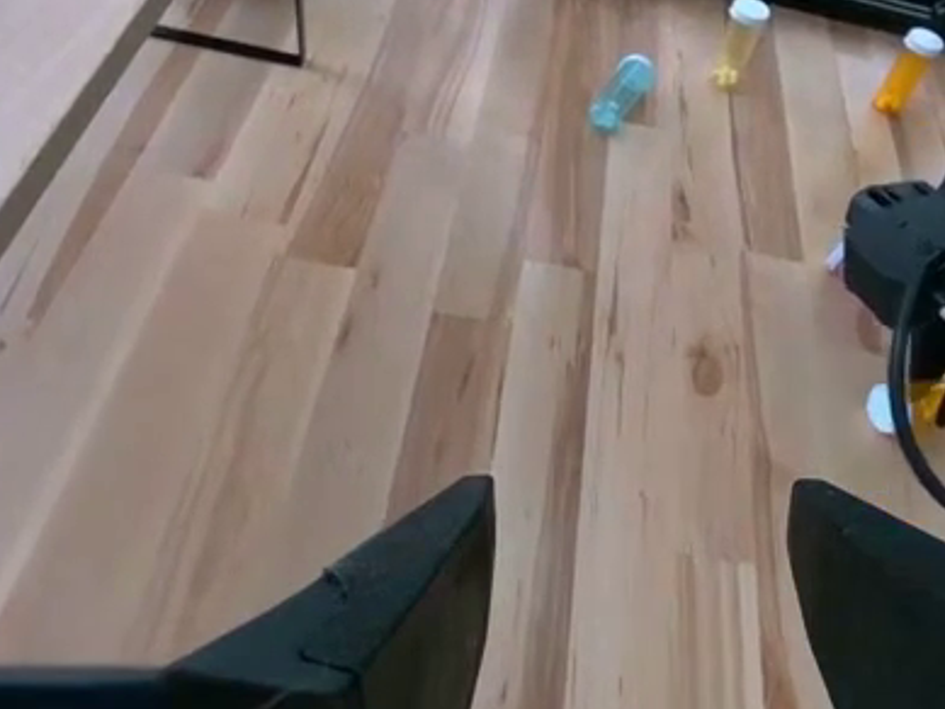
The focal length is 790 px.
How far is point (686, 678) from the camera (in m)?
0.346
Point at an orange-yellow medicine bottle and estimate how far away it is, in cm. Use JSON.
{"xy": [924, 44], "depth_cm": 56.9}
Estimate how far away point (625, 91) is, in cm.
53.1
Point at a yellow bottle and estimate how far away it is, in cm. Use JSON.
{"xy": [751, 10], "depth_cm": 54.0}
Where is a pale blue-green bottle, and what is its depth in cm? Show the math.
Position in the image: (632, 81)
Edges: (598, 130), (645, 59)
Apparent size = √((645 − 598)² + (130 − 59)²) = 85 px
True size ≈ 6.0 cm
Distance = focal length × true size / apparent size = 790 × 6.0 / 85 = 55.8 cm
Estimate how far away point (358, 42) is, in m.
0.529
